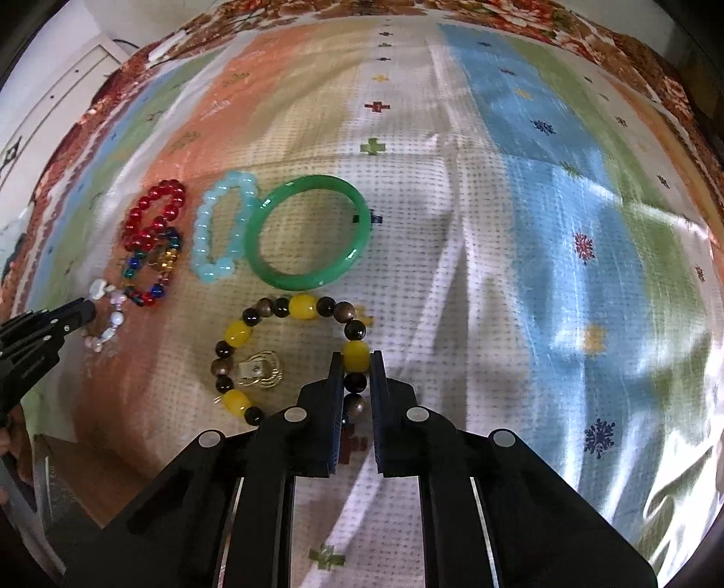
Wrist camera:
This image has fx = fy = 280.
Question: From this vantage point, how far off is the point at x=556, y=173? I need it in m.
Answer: ~0.144 meters

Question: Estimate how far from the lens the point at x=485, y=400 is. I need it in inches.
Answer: ~4.3 inches

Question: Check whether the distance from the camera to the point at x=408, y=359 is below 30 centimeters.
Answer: Yep

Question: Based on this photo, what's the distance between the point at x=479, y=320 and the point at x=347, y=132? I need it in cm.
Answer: ~15.4 centimeters

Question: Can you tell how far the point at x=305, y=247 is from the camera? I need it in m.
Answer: ~0.149 meters

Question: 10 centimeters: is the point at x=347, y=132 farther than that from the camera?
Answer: Yep

